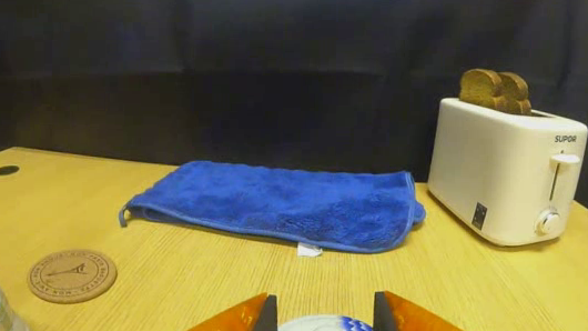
Judging by eye, the surface at 350,260 is 35.3 cm from the camera.
Relative to the camera, the surface at 518,33 sits at a depth of 53.5 cm.
The estimated depth of the surface at 559,320 from the camera is 21.6 cm.
The camera's distance to the surface at 397,82 comes out to 57.5 cm.
Along the optical axis, the surface at 202,83 is offset behind the surface at 417,276 by 26.1 cm.
The surface at 403,163 appears at a camera distance of 62.3 cm.
